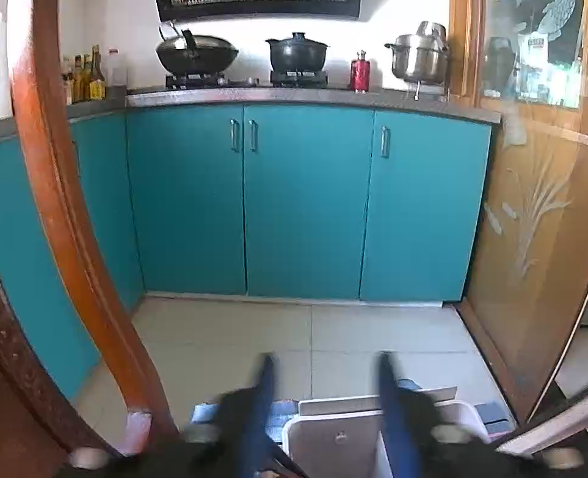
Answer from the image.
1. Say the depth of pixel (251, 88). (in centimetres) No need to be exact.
109 cm
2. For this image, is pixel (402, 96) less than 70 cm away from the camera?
No
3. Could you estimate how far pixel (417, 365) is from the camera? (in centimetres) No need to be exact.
111 cm
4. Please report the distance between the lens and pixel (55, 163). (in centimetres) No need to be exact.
22 cm
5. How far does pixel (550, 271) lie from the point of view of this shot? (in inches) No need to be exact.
33 in
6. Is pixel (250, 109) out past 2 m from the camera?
No
